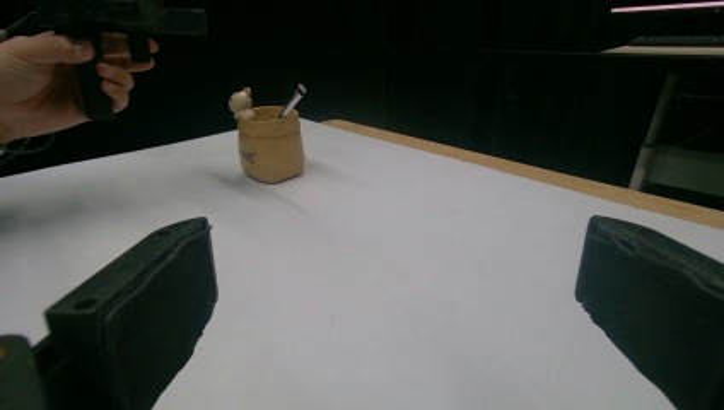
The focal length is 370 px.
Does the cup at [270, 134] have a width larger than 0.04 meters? Yes
